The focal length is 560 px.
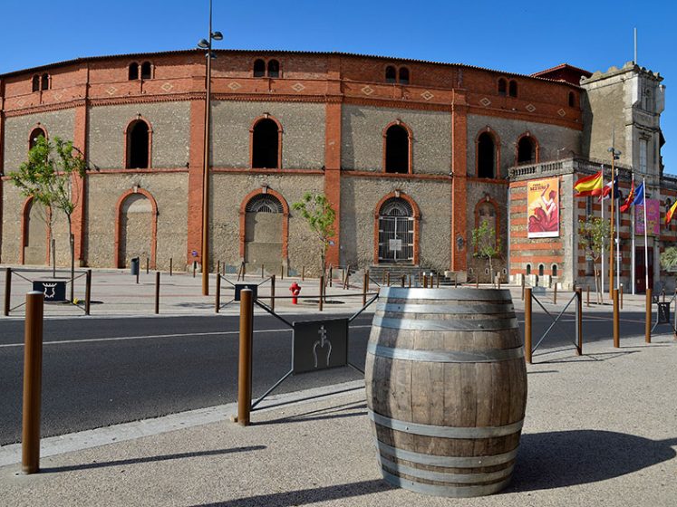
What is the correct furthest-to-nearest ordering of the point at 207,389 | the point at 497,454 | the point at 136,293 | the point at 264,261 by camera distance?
the point at 264,261, the point at 136,293, the point at 207,389, the point at 497,454

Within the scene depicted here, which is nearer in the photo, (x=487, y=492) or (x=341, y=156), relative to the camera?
(x=487, y=492)

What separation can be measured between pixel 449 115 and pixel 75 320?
2693 centimetres

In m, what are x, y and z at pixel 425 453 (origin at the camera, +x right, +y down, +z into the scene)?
(0.48, 1.09, 3.05)

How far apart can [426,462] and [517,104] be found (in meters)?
35.2

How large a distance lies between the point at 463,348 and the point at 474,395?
25cm

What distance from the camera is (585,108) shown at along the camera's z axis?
3711cm

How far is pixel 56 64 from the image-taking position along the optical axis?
3377 centimetres

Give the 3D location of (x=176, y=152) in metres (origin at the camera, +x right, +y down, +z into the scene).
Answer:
(-9.26, -5.77, 31.85)

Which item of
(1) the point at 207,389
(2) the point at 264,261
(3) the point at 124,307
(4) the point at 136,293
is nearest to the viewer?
(1) the point at 207,389

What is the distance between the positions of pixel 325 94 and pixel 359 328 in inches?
909

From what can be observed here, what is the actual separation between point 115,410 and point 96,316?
7931 millimetres

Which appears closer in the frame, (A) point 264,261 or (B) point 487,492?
(B) point 487,492

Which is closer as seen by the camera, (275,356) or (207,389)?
(207,389)

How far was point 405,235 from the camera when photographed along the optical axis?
3263 centimetres

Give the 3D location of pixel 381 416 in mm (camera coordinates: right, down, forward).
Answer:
(242, 931, 3178)

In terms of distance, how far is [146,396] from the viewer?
5268 mm

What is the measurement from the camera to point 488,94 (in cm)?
3416

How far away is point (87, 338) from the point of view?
865 cm

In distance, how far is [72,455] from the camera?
355 cm

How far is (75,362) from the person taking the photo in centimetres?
670

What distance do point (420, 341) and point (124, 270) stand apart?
30.6 meters

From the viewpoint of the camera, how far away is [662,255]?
27.0 meters
